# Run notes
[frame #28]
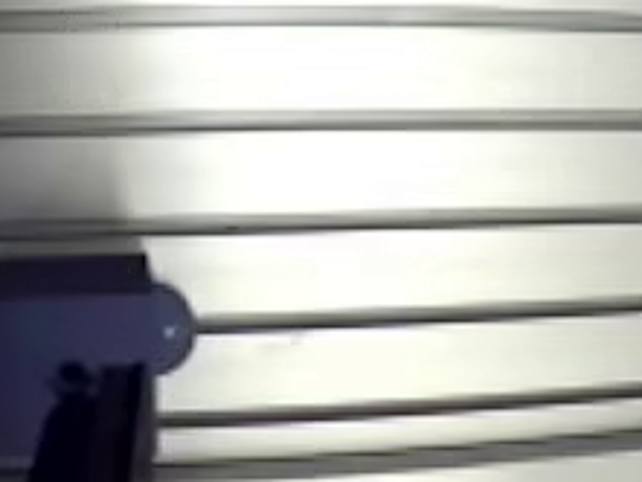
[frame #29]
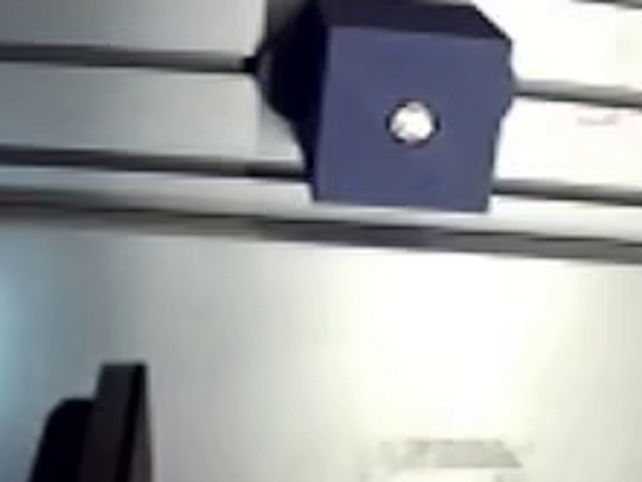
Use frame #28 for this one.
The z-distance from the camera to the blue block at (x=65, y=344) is 46.6 cm.
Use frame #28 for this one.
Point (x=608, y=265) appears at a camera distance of 58.1 cm.
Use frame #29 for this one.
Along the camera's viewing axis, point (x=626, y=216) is 54.9 cm out.
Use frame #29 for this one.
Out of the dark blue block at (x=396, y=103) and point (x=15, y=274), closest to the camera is the dark blue block at (x=396, y=103).
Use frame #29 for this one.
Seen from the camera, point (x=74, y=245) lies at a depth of 51.8 cm.
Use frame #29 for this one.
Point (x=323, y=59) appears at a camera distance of 43.5 cm.
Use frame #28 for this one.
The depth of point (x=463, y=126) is 55.1 cm.
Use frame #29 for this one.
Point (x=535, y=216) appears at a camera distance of 54.5 cm.
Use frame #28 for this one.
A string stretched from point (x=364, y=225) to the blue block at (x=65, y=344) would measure 16.6 cm.
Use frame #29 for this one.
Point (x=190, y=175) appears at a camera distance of 52.3 cm.
